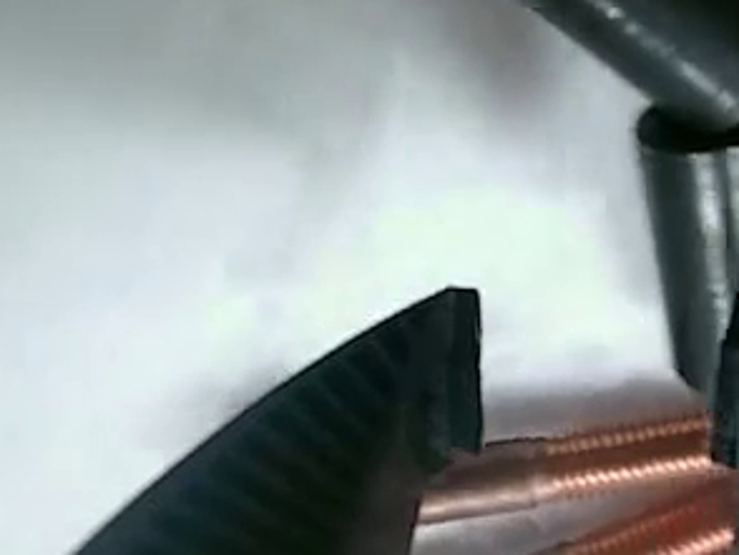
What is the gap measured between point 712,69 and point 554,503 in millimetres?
75

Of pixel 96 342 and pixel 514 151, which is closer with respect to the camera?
pixel 514 151

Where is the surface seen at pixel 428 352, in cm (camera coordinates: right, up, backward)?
(0.6, -0.8, -12.4)

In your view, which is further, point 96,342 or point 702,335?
point 96,342

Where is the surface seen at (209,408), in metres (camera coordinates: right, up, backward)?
(-0.022, -0.018, -0.166)

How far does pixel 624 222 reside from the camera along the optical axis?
136mm

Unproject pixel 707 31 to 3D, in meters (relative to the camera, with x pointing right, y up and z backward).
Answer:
(0.033, 0.024, -0.106)

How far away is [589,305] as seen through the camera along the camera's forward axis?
0.14 meters

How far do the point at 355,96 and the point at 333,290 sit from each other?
0.092 ft

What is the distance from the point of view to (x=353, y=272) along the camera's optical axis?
0.15m

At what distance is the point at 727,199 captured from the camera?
0.12 meters

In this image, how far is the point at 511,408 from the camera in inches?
6.12

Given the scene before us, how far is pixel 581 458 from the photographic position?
15.4cm

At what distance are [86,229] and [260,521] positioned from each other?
66 mm

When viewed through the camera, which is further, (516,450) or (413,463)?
(516,450)

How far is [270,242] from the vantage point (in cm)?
14.9

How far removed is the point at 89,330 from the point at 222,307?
0.02m

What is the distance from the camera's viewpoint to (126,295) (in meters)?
0.16

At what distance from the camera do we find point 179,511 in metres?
0.10

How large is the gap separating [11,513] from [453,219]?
0.09 m

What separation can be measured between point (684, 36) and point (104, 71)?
2.78 inches
